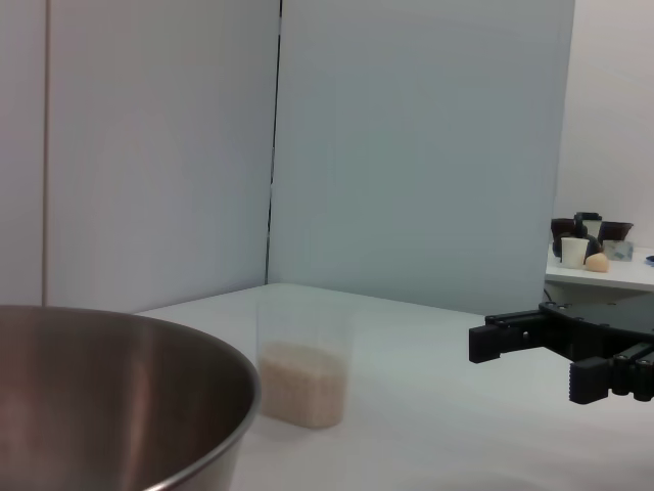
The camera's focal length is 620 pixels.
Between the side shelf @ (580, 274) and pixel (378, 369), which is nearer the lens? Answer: Pixel (378, 369)
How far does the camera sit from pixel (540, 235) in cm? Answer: 78.7 cm
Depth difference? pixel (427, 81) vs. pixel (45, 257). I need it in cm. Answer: 24.2 cm
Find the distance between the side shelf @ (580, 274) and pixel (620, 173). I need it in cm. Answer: 69.1 cm
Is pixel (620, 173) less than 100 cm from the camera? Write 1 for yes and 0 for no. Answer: 0
